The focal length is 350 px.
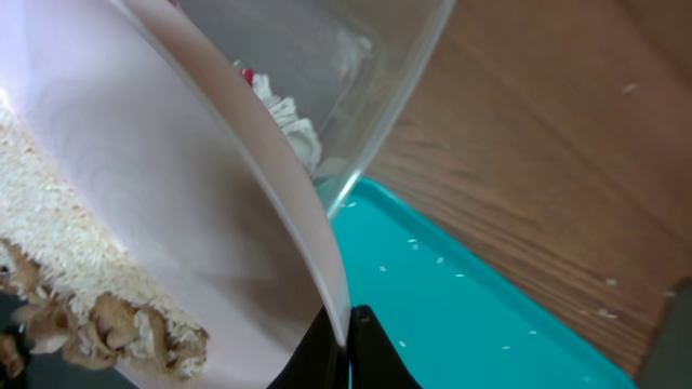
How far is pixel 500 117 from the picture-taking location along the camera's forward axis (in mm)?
335

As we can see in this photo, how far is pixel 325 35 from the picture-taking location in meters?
0.287

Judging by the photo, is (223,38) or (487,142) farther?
(487,142)

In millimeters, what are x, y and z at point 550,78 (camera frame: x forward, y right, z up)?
(352, 206, 118)

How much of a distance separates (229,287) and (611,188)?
41.1 centimetres

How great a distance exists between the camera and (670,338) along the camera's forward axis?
1.222 ft

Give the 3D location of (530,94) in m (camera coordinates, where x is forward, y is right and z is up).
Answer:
(0.345, 0.181, 0.100)

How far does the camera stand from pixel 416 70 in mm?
197

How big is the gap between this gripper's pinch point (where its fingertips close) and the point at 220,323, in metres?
0.057

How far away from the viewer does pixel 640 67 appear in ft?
1.257

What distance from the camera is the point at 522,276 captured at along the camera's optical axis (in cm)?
34.0

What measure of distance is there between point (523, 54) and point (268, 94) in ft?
0.837

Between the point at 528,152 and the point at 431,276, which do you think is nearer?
the point at 431,276

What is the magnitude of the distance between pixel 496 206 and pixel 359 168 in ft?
0.660

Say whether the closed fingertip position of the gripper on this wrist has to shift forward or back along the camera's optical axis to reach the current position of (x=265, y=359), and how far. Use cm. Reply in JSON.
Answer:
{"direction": "forward", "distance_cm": 2.8}

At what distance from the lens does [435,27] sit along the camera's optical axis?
0.201 meters

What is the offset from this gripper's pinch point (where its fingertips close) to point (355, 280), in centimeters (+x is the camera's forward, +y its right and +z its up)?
(19.5, 0.8, -3.6)

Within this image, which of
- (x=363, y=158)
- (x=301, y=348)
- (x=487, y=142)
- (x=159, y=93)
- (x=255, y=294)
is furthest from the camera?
(x=487, y=142)

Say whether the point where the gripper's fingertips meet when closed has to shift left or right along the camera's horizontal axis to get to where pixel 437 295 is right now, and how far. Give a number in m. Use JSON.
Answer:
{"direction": "right", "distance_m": 0.081}

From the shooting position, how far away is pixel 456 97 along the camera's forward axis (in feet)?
1.061

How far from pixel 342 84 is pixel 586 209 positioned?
28.3 centimetres

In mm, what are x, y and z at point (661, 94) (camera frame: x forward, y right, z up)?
(391, 353, 114)

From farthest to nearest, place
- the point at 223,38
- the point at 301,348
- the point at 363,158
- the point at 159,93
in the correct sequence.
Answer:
the point at 223,38 → the point at 363,158 → the point at 159,93 → the point at 301,348

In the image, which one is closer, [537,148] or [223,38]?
[223,38]

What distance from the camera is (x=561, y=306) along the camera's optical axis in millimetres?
352

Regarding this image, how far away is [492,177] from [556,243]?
0.327 feet

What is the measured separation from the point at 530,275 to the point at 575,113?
173mm
